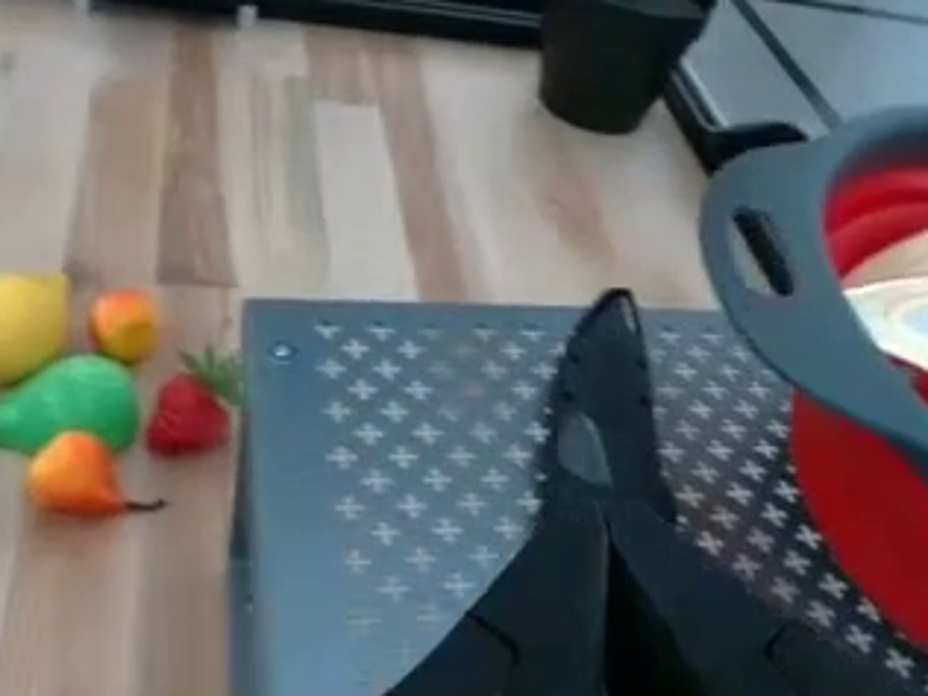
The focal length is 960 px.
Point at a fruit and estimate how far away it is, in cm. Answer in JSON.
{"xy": [13, 306], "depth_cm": 39.4}
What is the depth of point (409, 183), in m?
0.581
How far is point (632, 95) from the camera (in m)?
0.657
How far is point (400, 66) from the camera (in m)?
0.680
